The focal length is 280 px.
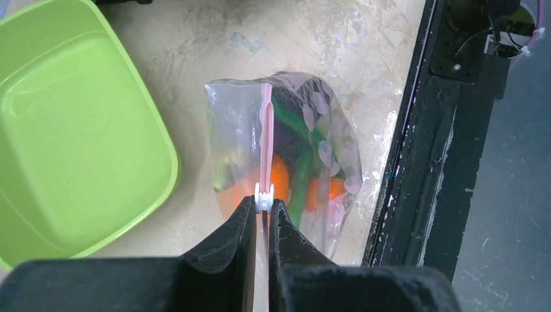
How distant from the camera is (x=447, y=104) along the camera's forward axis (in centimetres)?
42.1

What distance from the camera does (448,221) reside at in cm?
39.9

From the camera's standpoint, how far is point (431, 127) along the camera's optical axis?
420 millimetres

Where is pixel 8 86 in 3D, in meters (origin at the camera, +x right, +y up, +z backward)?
(-0.456, 0.119, -0.468)

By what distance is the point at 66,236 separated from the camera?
431 millimetres

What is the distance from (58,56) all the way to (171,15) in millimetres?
205

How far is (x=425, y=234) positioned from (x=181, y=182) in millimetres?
373

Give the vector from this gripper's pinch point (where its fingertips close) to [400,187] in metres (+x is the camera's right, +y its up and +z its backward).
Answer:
(0.187, -0.020, -0.266)

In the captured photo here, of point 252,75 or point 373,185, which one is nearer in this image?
point 373,185

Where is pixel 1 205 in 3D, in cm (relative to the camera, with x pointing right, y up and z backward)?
(-40.2, -6.9, -40.2)

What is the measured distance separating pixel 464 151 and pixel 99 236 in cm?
56.3

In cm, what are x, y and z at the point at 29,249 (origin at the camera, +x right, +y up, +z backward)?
(-35.0, -13.0, -38.9)

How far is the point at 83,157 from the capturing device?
45.2 centimetres

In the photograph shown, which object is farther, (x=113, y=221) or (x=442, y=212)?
(x=113, y=221)

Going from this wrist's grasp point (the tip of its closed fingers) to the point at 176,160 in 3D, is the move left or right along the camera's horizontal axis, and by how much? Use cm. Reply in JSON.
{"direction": "left", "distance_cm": 12.5}

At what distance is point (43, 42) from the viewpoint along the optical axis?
1.474 ft

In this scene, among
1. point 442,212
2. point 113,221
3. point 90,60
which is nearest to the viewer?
point 442,212

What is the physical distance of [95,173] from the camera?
447mm

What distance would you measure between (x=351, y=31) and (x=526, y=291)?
0.452m

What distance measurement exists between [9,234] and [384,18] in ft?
2.106

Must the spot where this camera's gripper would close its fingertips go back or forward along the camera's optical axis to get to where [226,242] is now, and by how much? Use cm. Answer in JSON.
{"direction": "back", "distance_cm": 6.2}

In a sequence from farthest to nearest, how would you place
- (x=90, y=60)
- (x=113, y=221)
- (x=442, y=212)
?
(x=90, y=60) > (x=113, y=221) > (x=442, y=212)

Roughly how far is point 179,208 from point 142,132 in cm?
13.7

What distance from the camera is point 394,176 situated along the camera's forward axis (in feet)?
1.373

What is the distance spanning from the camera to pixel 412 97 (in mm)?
430

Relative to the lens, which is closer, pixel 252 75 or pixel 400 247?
pixel 400 247

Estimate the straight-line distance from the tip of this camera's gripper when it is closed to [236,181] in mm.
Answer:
33
